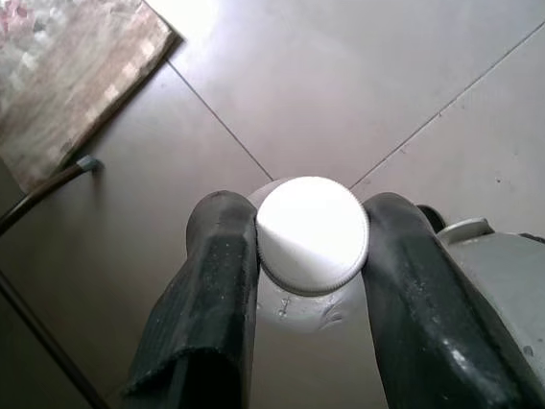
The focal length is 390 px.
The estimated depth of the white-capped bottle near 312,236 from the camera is 8.7 cm.
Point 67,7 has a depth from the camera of 67.5 cm.
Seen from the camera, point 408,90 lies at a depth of 56.7 cm.
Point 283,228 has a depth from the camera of 8.9 cm.
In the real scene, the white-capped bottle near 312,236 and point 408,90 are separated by 54.6 cm, point to point.
